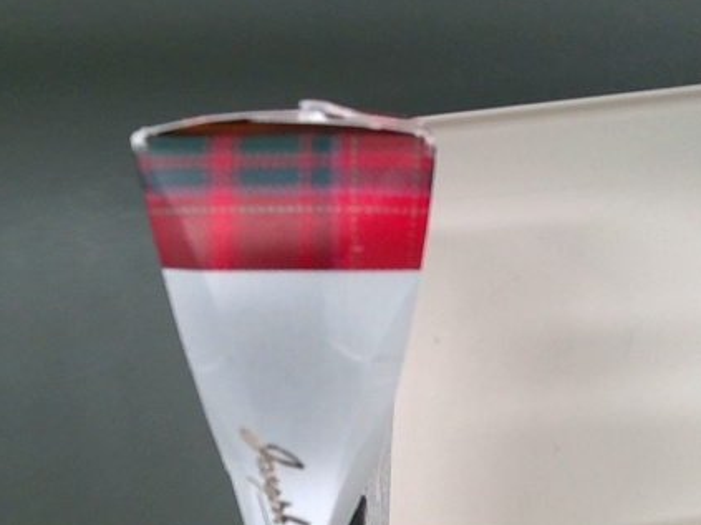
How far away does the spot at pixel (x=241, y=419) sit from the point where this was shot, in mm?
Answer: 92 millimetres.
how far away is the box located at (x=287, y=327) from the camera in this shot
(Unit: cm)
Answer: 9 centimetres.
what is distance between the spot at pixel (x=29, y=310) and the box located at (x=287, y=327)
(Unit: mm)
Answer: 329 millimetres.
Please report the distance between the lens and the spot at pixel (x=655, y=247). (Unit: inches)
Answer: 15 inches.
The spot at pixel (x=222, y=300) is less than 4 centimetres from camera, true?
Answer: No.
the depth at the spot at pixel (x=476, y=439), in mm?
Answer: 372 millimetres.
